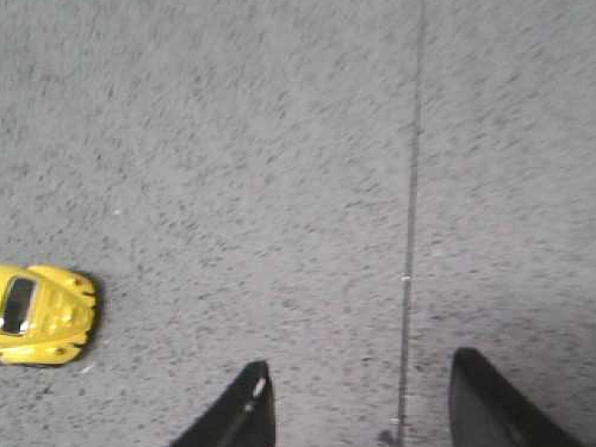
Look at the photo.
the yellow beetle at (35, 309) forward offset from the gripper tips along the approach axis:
5 in
required lateral move for the yellow beetle at (35, 309):
Left
